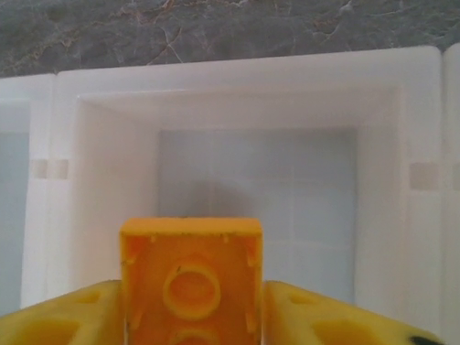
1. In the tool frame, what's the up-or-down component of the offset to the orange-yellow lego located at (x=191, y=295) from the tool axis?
Up 0.006 metres.
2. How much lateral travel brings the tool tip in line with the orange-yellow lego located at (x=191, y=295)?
Left 0.001 metres.
